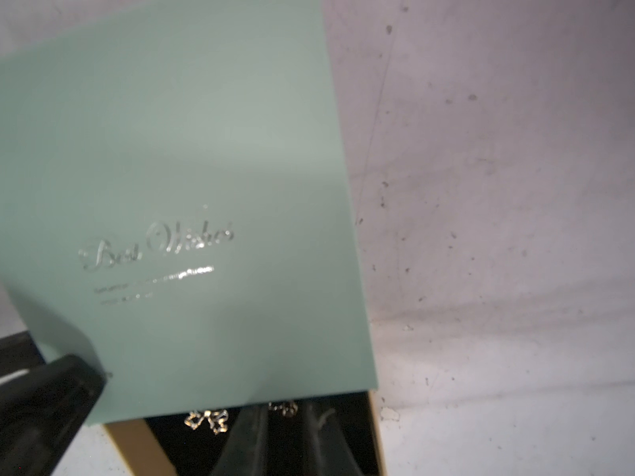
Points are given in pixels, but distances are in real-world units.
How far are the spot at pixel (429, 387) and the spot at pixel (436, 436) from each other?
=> 1 in
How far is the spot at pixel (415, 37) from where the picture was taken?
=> 3 in
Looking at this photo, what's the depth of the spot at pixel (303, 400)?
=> 3 in
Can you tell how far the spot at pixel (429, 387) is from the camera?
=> 5 in
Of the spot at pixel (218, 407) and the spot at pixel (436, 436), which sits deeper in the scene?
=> the spot at pixel (436, 436)
